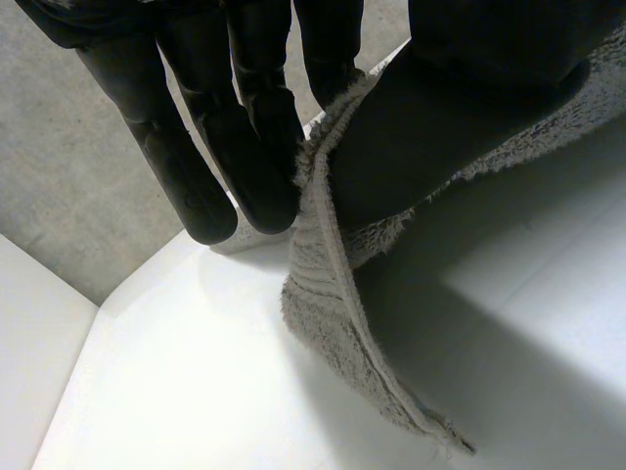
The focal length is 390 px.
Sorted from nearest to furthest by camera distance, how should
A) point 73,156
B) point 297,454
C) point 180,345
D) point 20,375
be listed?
point 297,454 → point 180,345 → point 20,375 → point 73,156

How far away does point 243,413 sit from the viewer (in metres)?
0.216

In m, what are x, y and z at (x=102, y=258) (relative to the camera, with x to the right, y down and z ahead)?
(-0.346, 0.032, 0.624)

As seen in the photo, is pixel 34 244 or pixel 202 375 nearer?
pixel 202 375

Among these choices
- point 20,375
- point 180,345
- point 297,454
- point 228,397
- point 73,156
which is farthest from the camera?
point 73,156

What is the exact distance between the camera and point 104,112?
0.562 metres

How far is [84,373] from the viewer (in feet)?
1.434

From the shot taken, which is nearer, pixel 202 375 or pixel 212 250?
pixel 202 375

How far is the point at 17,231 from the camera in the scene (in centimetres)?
57.5

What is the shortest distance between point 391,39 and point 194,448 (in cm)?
66.7

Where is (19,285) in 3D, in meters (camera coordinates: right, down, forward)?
(-0.398, 0.064, 0.514)

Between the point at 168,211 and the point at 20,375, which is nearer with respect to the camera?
the point at 20,375

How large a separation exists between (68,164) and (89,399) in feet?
1.196

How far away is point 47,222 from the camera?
585 mm

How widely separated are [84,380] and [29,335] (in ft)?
0.366

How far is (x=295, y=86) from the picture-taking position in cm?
63.2

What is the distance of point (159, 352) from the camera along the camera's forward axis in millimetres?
347

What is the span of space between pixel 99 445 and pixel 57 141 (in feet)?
1.478

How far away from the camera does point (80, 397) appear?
15.46 inches

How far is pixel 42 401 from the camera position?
408 mm

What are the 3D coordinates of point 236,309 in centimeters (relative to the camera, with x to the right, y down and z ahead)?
(-6.4, 5.9, 31.5)

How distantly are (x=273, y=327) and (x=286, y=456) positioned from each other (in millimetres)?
96

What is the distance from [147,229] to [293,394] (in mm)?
514
